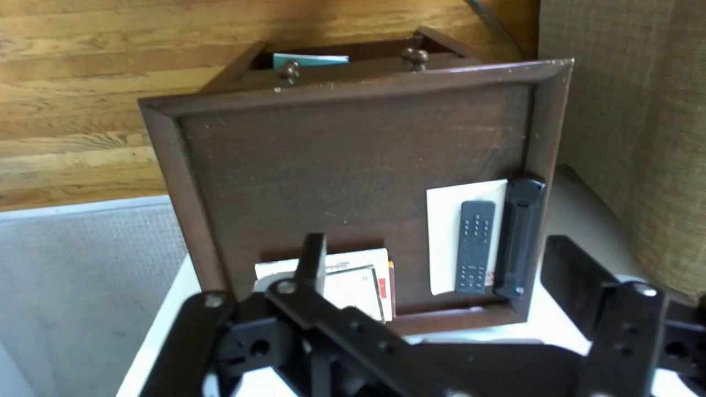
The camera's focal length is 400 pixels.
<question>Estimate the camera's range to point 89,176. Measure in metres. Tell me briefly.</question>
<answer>Relative to the camera, point 89,176 sits at a depth of 1.266 metres.</answer>
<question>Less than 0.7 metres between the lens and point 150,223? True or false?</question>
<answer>false</answer>
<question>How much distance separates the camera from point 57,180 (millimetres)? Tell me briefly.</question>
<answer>The camera is separated from point 57,180 by 1269 millimetres.</answer>
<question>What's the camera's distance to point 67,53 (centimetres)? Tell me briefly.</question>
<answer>Seen from the camera, point 67,53 lies at a depth of 108.7 centimetres.</answer>
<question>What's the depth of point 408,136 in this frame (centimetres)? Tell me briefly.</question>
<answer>The distance from the camera to point 408,136 is 53.2 centimetres.</answer>
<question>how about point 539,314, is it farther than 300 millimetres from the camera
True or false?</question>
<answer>true</answer>
